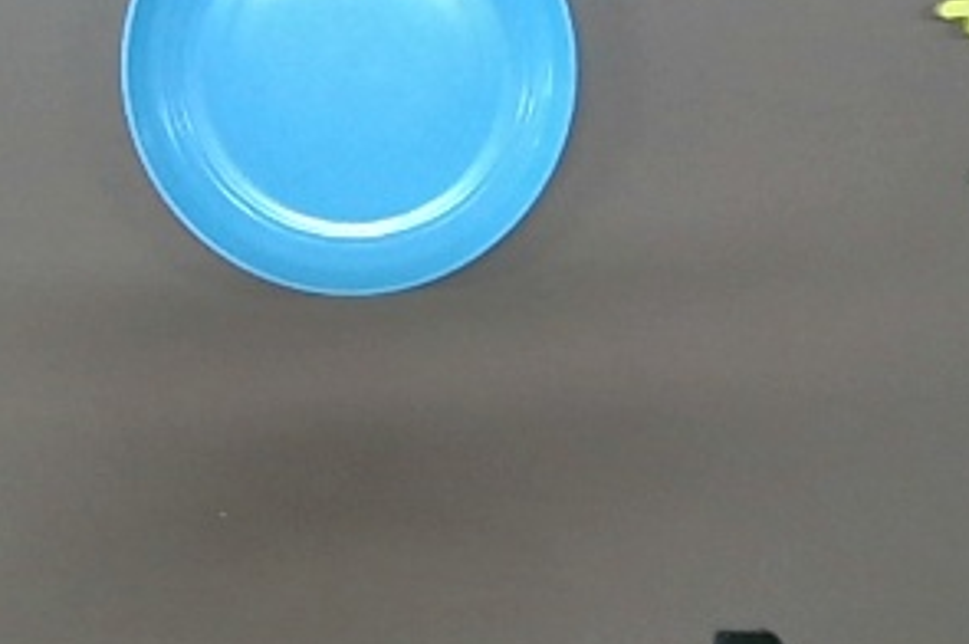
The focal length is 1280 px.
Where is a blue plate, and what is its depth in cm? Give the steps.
Pixel: (353, 67)
Edge pixels: (119, 69), (579, 69)
Span in the image = 579 - 119 = 460 px
Actual span: about 19.9 cm
Distance = focal length * actual span / span in the image = 1280 * 19.9 / 460 = 55.4 cm
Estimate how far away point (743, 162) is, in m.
0.587
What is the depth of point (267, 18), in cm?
56.7
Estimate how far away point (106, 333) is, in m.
0.594
